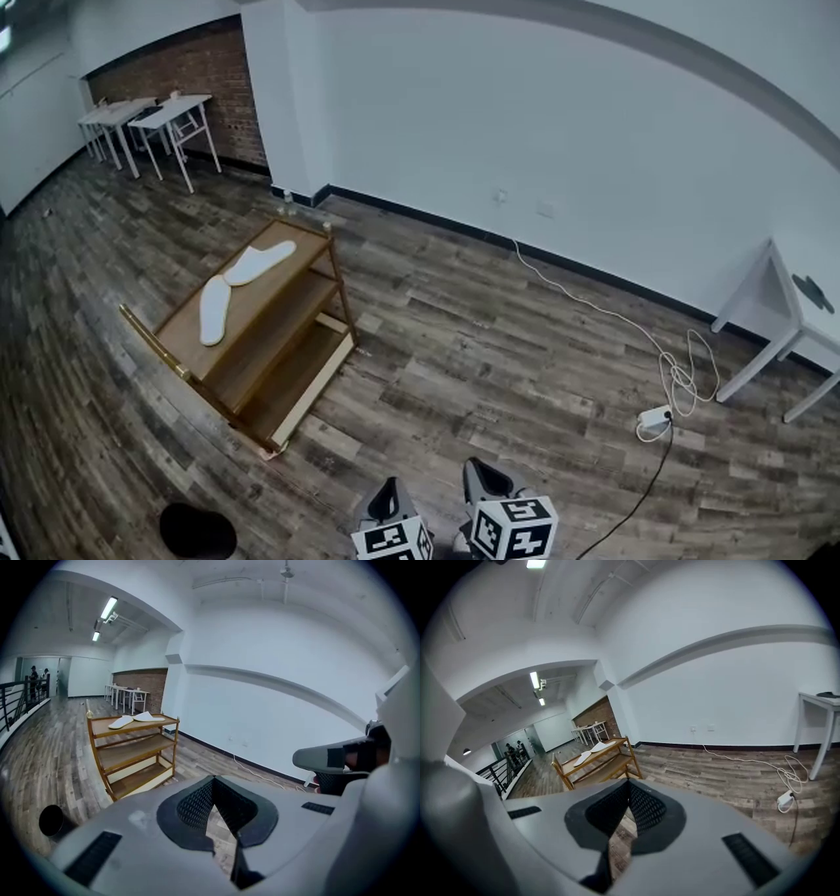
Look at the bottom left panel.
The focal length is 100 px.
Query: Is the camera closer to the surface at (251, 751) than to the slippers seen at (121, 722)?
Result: Nope.
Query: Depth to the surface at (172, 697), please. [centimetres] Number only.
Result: 191.7
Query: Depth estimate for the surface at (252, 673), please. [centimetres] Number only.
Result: 136.4
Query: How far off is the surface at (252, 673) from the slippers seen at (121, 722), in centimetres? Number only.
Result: 168.9
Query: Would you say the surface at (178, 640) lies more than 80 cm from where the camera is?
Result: Yep.
